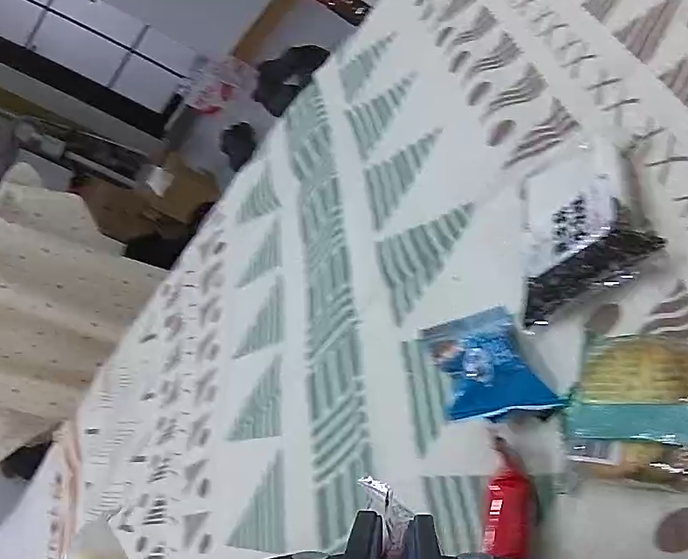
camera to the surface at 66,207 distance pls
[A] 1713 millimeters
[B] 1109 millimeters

B

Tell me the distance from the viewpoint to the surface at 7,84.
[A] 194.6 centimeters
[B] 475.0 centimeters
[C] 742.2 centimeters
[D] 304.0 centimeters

D

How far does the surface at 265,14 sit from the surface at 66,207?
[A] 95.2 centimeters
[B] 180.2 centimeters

B

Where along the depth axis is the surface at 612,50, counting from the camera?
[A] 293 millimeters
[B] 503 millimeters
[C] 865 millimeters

A

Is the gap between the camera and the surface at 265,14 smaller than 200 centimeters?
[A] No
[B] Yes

A

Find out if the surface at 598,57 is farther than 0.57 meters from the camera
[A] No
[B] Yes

A

